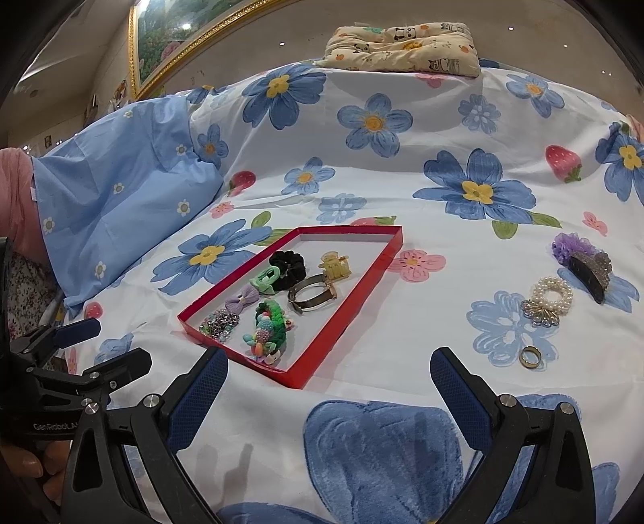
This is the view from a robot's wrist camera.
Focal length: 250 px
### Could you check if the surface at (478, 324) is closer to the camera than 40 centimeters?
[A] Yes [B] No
A

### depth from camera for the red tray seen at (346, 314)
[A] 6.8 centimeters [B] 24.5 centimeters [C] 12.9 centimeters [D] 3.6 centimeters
B

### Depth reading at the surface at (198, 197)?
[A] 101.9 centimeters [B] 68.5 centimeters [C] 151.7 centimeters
B

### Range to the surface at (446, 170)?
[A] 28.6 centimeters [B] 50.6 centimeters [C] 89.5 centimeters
B

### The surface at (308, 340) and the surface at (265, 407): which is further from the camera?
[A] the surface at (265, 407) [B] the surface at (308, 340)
B

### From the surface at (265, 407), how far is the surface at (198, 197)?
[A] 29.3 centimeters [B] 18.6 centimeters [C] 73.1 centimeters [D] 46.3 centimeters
C

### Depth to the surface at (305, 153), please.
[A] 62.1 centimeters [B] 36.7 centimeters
A

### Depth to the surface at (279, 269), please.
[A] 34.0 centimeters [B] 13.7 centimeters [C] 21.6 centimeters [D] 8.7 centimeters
A

